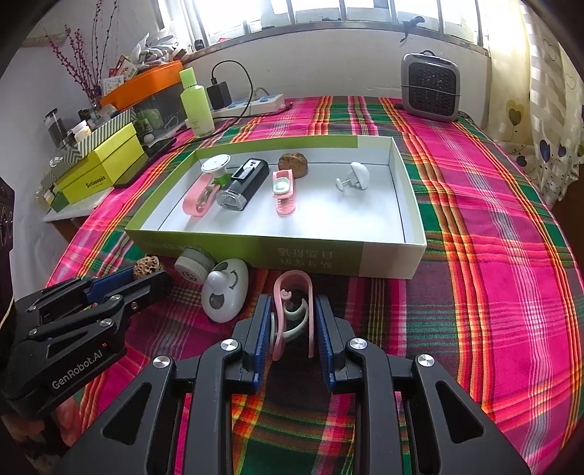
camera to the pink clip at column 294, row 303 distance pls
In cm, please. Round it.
Approximately 12 centimetres.
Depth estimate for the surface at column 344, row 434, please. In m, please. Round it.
About 0.08 metres.
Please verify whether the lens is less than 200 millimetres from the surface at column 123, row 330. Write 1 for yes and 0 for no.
1
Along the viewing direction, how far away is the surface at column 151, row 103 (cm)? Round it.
It's about 46 centimetres away.
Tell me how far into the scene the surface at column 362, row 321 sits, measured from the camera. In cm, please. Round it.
Around 13 centimetres.
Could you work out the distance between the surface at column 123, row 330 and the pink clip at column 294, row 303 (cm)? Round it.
That's roughly 10 centimetres.
